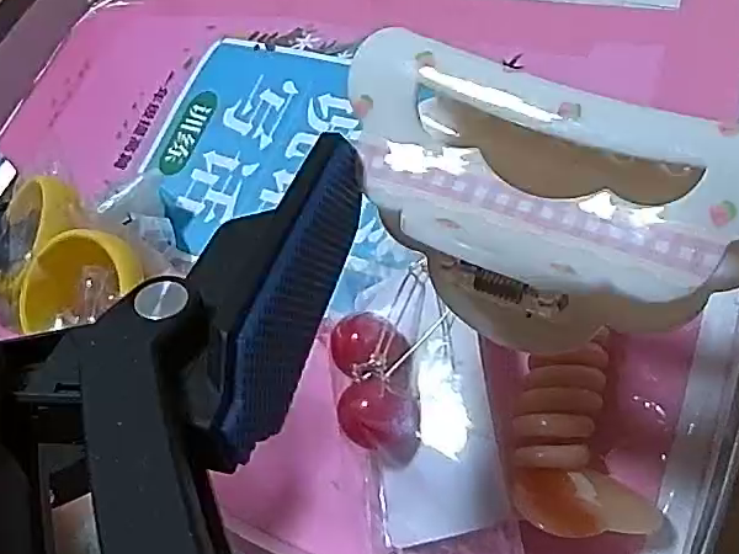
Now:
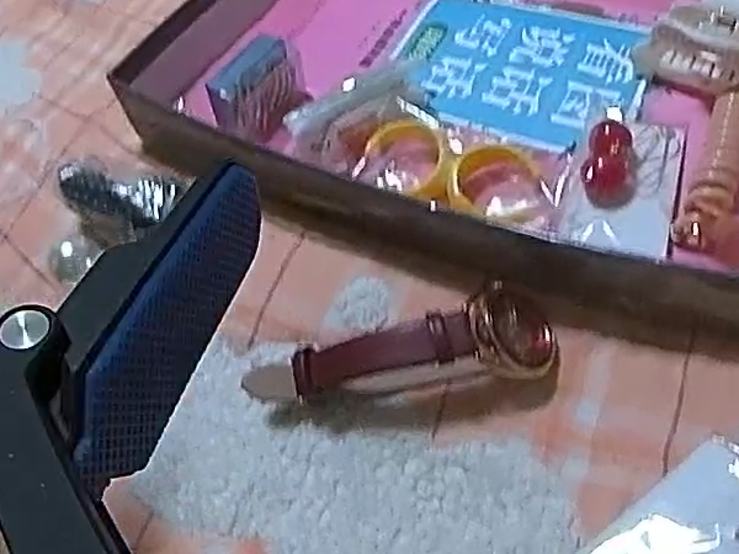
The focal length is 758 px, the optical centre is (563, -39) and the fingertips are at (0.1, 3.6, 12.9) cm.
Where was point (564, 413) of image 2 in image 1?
out of view
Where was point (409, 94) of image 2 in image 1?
[157, 219]
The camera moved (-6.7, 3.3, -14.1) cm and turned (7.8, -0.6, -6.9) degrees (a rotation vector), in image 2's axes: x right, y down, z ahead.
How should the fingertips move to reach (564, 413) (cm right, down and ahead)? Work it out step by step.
In image 1: out of view, so can't triangulate
Depth by eye ~ 21.3 cm
Right of the camera ~ 0.0 cm
Down from the camera ~ 14.6 cm
From the fingertips = (right, down, depth) - fingertips = (0.0, 14.6, 21.3) - (0.1, 3.6, 12.9) = (-0.1, 11.0, 8.4) cm
Between the fingers? no
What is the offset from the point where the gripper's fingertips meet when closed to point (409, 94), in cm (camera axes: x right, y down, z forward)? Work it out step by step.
In image 1: (157, 219)
Lens distortion: too large to triangulate
Depth by eye ~ 31.9 cm
Right of the camera ~ -6.6 cm
Down from the camera ~ 5.7 cm
From the fingertips = (right, down, depth) - fingertips = (-6.6, 5.7, 31.9) - (0.1, 3.6, 12.9) = (-6.7, 2.1, 19.0) cm
Between the fingers? no
